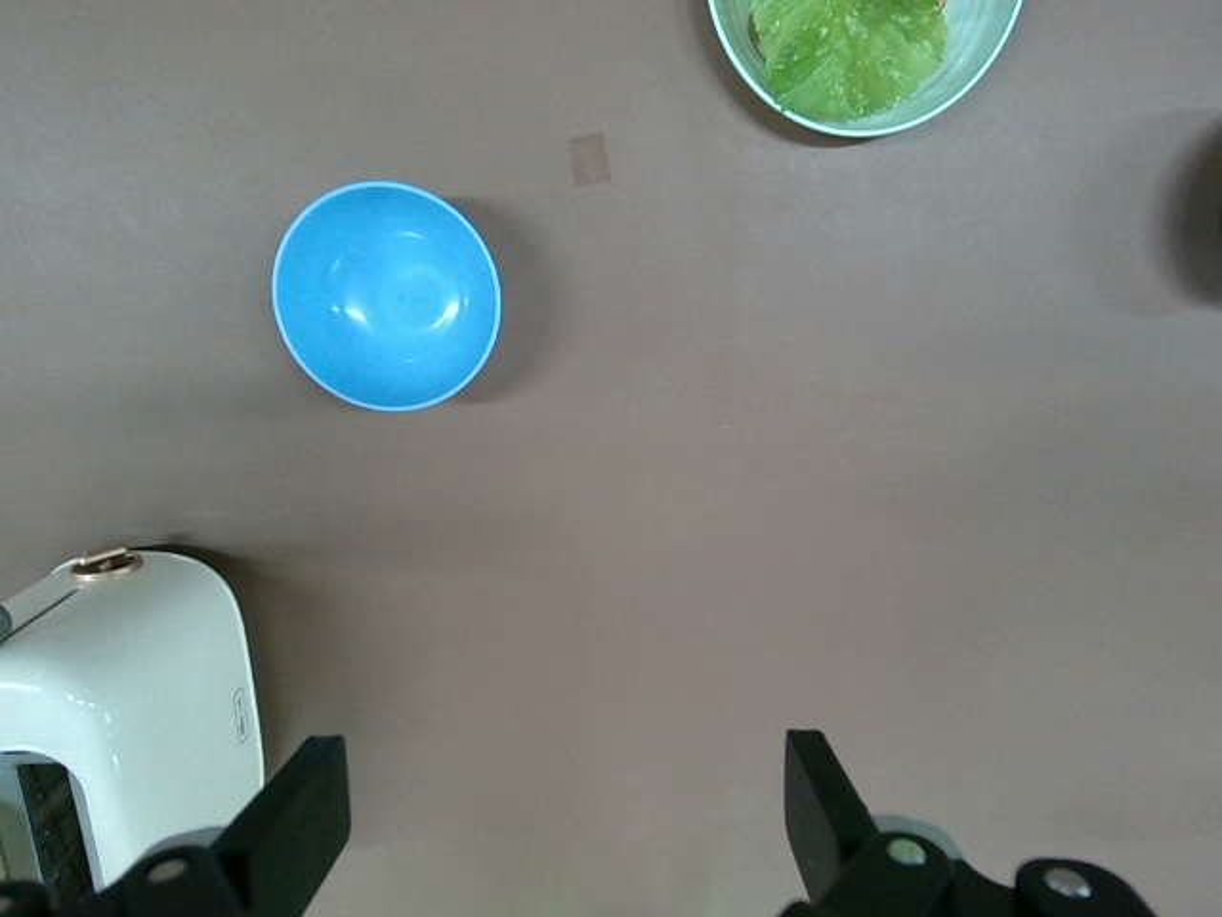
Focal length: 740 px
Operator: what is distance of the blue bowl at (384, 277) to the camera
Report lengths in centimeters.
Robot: About 47.3 centimeters from the camera.
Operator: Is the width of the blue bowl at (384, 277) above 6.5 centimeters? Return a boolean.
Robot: True
